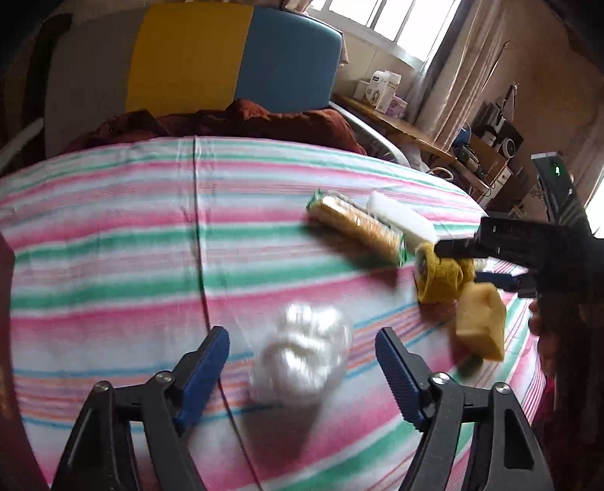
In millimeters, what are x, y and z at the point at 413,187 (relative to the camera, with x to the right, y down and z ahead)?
(215, -117, 412)

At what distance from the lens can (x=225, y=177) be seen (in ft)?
0.777

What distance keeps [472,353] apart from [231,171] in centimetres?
31.9

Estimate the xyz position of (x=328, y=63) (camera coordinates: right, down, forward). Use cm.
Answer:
(10.2, -71.5, 71.6)

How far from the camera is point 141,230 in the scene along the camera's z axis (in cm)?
15.4

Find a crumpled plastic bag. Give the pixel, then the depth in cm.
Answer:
(299, 361), 9.3 cm

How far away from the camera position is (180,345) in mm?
110

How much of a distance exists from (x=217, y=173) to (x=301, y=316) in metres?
0.191

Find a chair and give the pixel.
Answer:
(234, 62)

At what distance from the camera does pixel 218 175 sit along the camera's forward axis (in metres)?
0.235

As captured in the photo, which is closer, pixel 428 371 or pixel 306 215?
pixel 428 371

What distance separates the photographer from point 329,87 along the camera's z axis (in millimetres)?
780

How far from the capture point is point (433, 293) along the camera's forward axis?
0.191 metres

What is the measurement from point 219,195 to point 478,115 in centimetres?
247.1

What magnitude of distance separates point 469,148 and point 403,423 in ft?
6.690

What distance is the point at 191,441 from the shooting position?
75 millimetres

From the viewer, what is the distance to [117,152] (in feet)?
0.727

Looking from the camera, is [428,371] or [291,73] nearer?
[428,371]
